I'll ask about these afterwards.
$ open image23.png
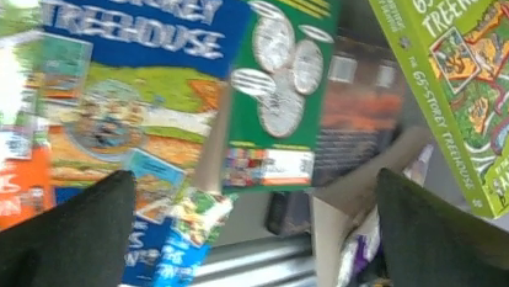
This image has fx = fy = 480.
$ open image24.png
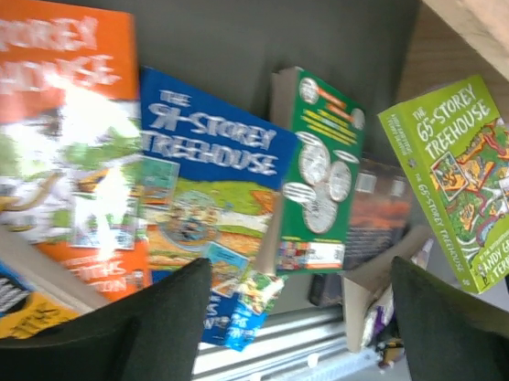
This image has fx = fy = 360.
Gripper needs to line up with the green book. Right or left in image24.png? Right
